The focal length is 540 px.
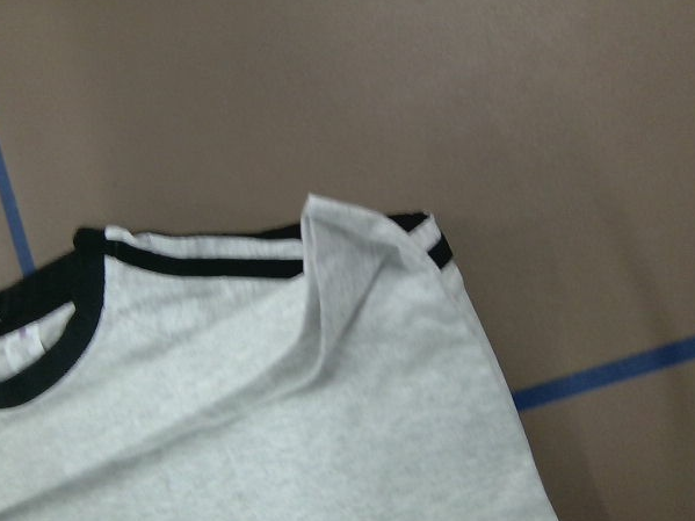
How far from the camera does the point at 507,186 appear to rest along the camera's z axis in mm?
257

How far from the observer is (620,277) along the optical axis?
244 millimetres

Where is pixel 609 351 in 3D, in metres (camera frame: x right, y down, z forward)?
(0.119, 0.041, 0.244)

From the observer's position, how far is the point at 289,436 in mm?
274

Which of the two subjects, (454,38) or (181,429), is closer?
(454,38)

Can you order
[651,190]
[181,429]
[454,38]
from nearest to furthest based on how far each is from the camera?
1. [651,190]
2. [454,38]
3. [181,429]

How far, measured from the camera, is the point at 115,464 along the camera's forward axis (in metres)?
0.298

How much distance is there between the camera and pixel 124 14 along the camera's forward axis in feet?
1.019

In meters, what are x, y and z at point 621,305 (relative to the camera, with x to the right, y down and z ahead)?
(0.124, 0.020, 0.244)

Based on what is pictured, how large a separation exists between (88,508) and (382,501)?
0.557ft

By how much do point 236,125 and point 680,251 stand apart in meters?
0.225

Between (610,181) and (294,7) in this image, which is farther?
(294,7)

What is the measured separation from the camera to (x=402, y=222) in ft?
0.857

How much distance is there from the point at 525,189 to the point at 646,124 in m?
0.060

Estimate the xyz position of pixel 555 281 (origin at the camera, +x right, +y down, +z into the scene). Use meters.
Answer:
(0.097, 0.010, 0.251)

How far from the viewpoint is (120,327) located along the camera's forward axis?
0.990 feet

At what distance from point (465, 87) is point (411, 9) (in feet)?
0.163

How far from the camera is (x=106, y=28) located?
1.027 ft

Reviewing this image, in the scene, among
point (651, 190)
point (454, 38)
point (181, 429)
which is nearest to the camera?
point (651, 190)

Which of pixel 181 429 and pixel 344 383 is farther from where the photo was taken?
pixel 181 429

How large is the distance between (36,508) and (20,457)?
0.031 meters

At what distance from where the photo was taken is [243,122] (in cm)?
29.0

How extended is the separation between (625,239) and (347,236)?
12.8 cm
